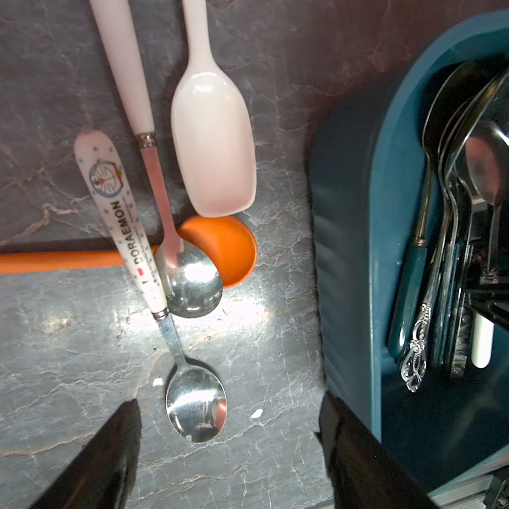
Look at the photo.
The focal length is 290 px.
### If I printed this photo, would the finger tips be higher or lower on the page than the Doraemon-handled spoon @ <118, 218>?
Lower.

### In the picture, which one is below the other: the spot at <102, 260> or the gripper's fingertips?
The gripper's fingertips.

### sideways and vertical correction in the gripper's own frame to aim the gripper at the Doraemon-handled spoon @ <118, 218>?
Left by 4.8 centimeters and up by 4.5 centimeters.

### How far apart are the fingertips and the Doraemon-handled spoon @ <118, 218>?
Approximately 8.3 centimeters.

